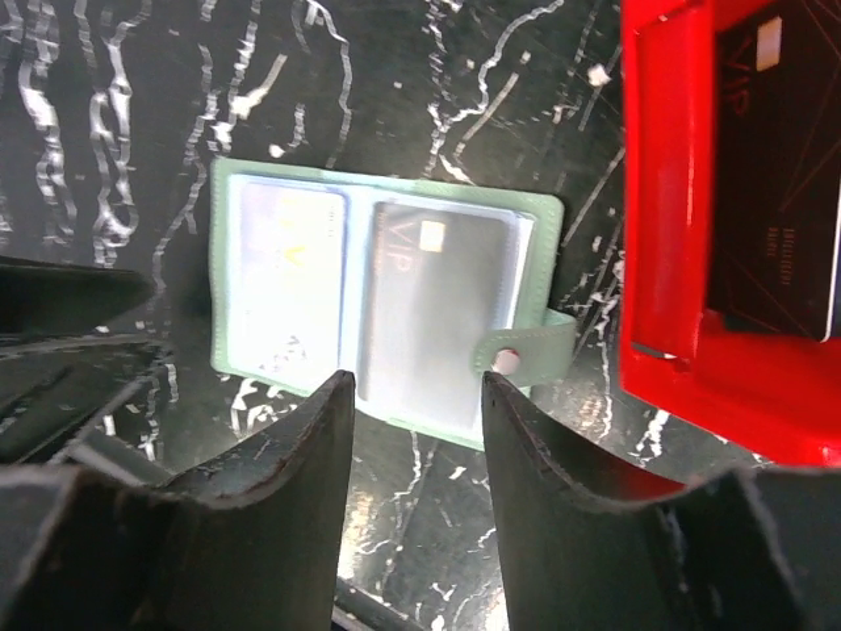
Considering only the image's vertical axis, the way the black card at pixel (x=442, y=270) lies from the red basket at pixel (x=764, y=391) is up.
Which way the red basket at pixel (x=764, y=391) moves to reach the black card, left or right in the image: left.
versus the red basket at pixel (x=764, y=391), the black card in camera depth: farther
